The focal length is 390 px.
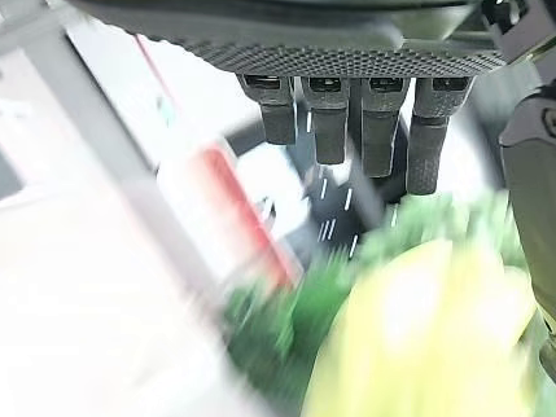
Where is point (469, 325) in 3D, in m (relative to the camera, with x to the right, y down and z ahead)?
(0.086, 0.053, 0.167)

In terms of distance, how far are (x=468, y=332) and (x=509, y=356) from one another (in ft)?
0.07

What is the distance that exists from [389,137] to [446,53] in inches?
3.23

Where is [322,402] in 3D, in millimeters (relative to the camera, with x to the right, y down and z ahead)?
(19, 80, 165)

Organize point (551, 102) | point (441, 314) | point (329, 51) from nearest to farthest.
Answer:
1. point (551, 102)
2. point (329, 51)
3. point (441, 314)

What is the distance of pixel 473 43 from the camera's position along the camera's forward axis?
65 millimetres

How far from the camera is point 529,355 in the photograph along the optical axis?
0.566 feet

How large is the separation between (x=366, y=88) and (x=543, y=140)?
7.8 cm

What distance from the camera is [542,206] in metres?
0.07

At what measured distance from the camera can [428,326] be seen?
0.17m

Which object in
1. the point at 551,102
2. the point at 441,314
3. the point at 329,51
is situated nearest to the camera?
the point at 551,102

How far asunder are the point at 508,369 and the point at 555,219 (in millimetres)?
126

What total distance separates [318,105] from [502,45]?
0.10 m

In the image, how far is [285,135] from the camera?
0.533 feet

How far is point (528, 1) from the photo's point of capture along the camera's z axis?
46mm

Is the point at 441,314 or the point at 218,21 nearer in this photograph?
the point at 218,21

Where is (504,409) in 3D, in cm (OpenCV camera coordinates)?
(9.4, 8.5, 15.4)

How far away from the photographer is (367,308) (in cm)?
18.1

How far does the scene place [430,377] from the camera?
0.16 metres

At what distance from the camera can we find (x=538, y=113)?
2.19 inches

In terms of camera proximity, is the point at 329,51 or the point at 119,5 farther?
the point at 329,51

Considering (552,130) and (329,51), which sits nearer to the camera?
(552,130)
